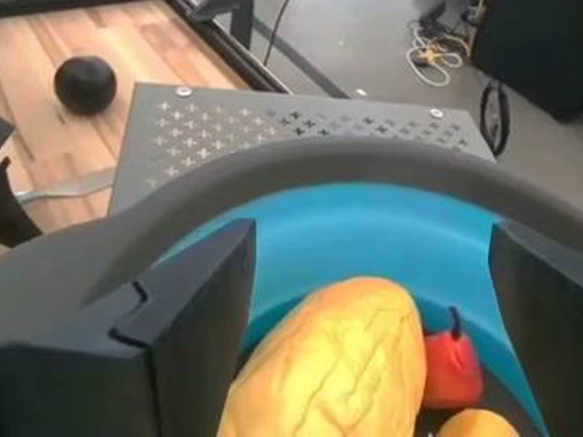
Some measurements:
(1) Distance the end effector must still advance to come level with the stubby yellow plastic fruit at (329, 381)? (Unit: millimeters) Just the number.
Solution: 20
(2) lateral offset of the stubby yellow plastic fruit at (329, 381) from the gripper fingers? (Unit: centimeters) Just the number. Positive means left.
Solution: 1.2
